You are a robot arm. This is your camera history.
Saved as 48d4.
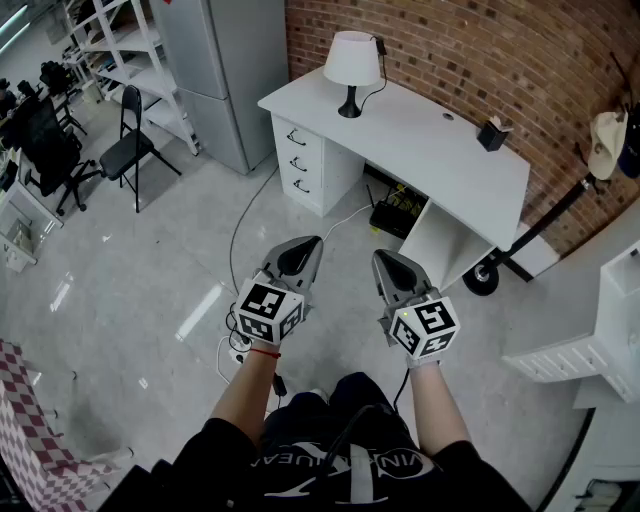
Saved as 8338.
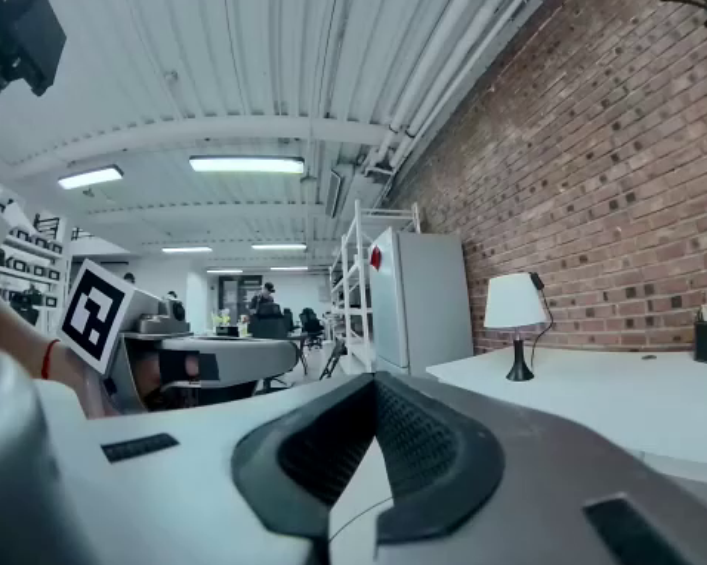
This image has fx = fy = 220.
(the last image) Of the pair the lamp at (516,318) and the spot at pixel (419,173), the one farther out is the spot at pixel (419,173).
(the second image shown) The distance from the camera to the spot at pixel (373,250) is 1.54 m.
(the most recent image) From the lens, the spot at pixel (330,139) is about 2.02 m away.
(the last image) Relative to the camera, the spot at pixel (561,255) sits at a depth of 0.78 m.
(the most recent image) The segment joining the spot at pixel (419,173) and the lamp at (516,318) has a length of 1.96 m.
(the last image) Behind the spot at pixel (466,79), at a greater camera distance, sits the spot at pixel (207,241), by 3.23 m.
